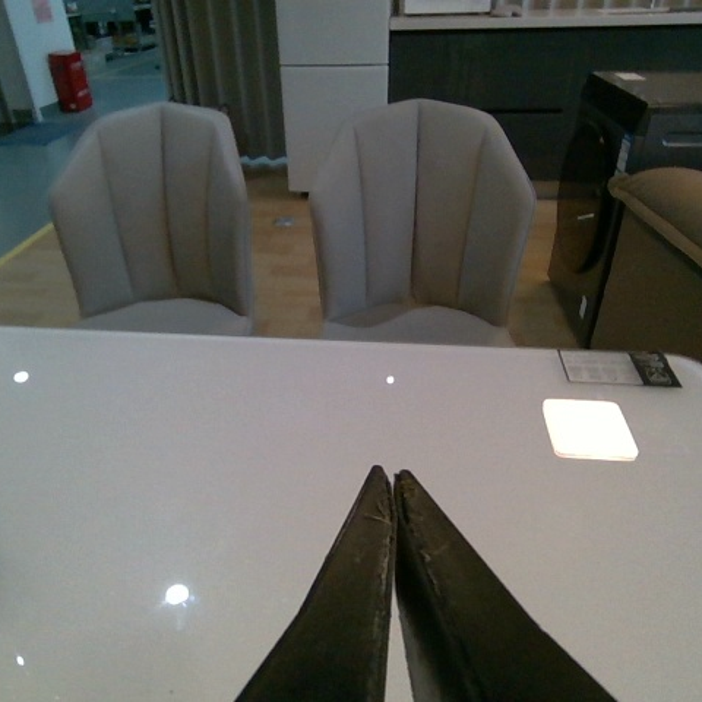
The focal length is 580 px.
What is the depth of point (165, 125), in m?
1.236
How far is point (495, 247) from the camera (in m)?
1.191
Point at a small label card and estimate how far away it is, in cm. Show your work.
Position in the image: (585, 366)
Edges: (563, 367), (670, 369)
Span in pixels = √((670 - 563)² + (369 - 367)²) = 107 px
Physical span ≈ 13.7 cm
Depth = focal length × physical span / span in pixels = 580 × 13.7 / 107 = 74.3 cm
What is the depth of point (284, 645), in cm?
6.2
